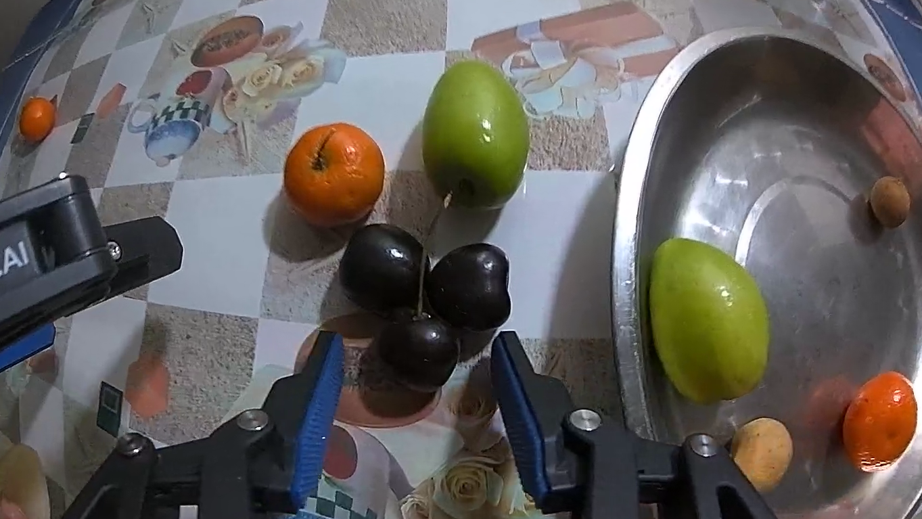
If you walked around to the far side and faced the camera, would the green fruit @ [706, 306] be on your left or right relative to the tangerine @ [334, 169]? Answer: Left.
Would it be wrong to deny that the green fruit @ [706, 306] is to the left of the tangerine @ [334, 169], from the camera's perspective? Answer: No.
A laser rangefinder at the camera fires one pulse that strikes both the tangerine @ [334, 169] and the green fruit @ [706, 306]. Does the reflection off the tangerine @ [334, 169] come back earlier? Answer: No.
